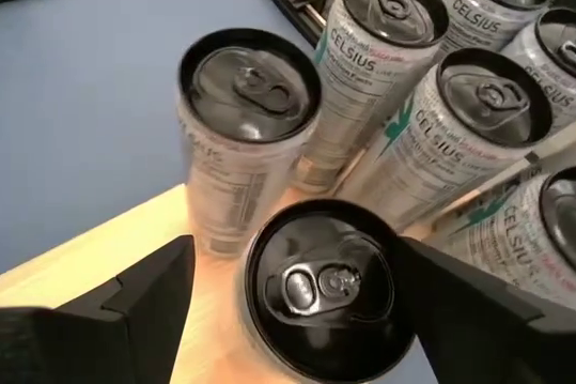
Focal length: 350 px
### Which way should the gripper drift, left or right, to bump into the white can seen at x=486, y=19?
right

### With the camera held level facing south, which way from centre lies the white can seen at x=486, y=19, east or west?
west

### If a cord tied at the lens exactly reached the white can seen at x=486, y=19, would it be too short for the canned beverage seen at x=249, y=100?
no

